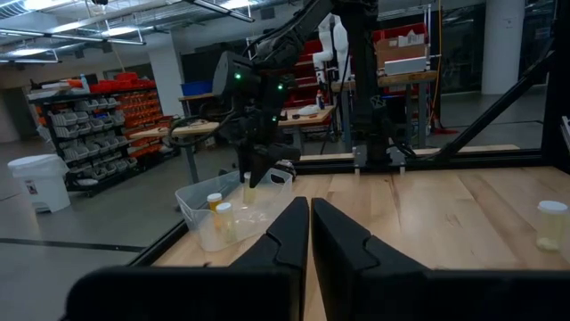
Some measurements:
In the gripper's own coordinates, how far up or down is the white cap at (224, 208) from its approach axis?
down by 17.7 cm
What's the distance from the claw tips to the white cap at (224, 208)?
about 38.9 cm
